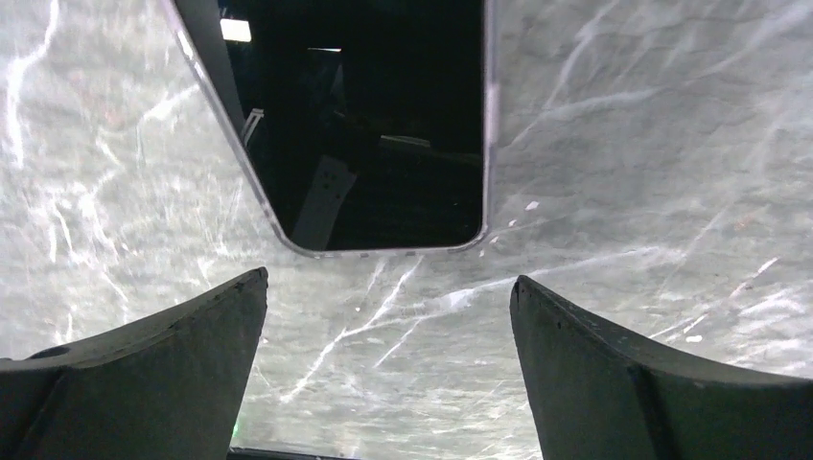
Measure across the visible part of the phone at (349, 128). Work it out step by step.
Actual size: about 8.2 cm
Edge pixels: (224, 128), (495, 128)
Size in pixels = 495 - 224 = 271 px
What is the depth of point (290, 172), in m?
0.136
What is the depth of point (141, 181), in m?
0.145
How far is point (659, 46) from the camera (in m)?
0.104
